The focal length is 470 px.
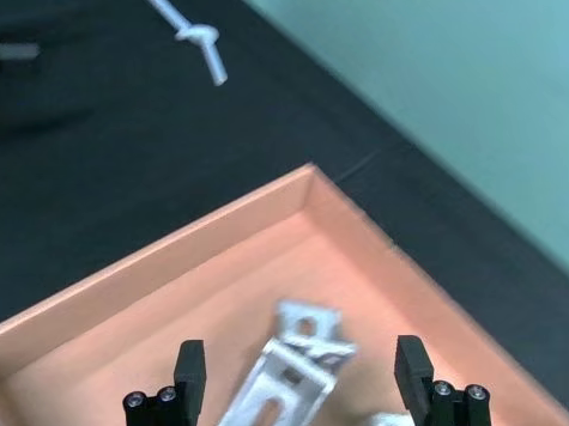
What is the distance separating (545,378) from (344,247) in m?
0.141

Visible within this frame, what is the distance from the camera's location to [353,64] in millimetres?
781

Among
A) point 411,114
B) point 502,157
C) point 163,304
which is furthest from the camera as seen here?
point 411,114

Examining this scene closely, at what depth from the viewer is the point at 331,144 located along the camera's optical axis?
0.366 meters

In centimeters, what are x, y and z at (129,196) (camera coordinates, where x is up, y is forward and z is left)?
(1.0, 30.0, 10.0)

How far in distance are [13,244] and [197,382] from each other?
179 millimetres

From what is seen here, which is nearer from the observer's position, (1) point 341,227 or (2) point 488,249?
(1) point 341,227

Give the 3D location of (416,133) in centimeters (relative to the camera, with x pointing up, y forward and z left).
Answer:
(12.7, 75.4, -20.8)

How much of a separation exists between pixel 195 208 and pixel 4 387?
144mm

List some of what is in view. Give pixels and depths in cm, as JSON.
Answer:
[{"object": "angle iron", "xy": [278, 397], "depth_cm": 22.4}]

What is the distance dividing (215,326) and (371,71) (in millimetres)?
607

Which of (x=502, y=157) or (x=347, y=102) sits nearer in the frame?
(x=347, y=102)

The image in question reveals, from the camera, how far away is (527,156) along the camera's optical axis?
2.082 feet

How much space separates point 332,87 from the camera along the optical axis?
40.7cm

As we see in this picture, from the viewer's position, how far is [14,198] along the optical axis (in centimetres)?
28.1

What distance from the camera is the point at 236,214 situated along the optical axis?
0.267m

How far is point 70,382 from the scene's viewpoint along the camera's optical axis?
0.226m

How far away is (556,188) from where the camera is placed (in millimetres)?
627
